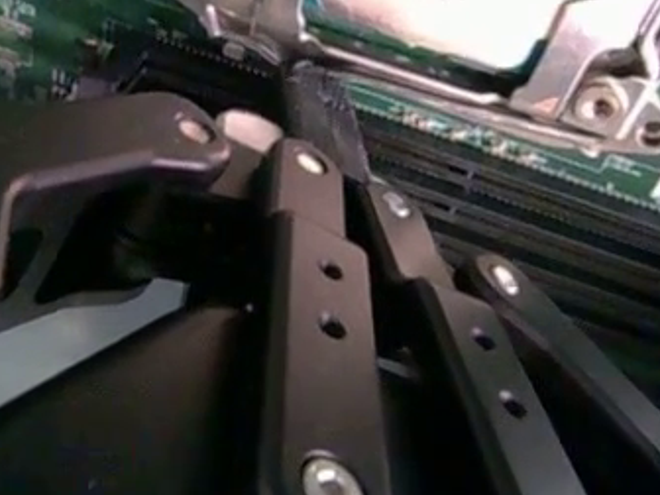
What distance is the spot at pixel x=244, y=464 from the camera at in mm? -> 69 mm
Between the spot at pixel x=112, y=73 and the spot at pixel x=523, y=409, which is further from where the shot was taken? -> The spot at pixel x=112, y=73
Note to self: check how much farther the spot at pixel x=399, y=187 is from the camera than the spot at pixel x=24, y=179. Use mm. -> 80 mm
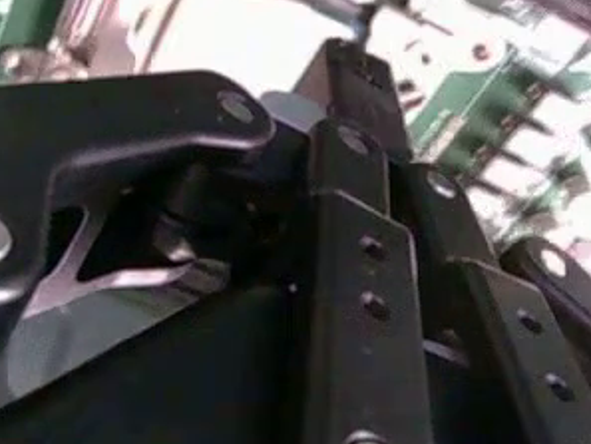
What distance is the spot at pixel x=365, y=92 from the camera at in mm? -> 143 mm
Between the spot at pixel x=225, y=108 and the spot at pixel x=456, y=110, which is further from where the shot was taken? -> The spot at pixel x=456, y=110
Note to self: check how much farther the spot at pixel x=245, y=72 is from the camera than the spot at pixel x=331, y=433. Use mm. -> 109 mm
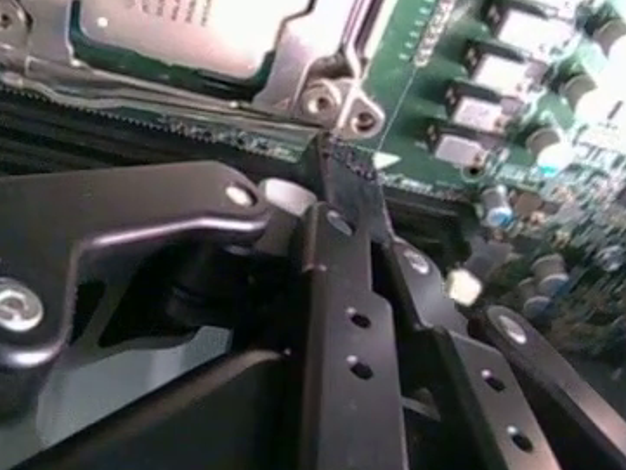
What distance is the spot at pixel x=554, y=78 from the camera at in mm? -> 158 mm
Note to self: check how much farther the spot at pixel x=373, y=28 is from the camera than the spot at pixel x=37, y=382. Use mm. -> 70 mm
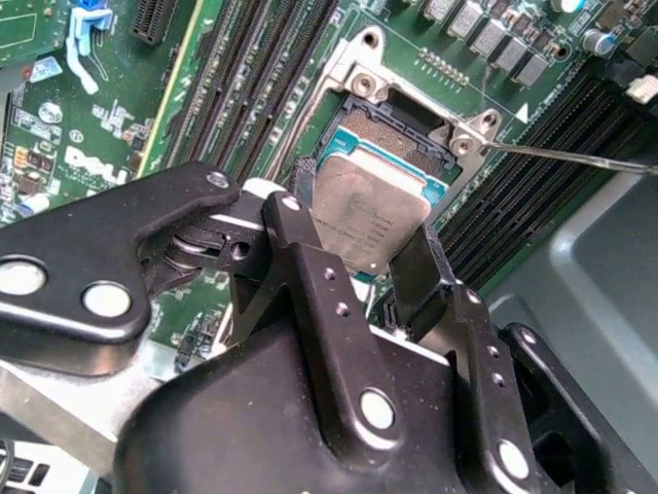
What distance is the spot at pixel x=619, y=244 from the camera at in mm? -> 165 mm
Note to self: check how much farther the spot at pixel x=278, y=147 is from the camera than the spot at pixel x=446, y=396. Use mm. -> 81 mm
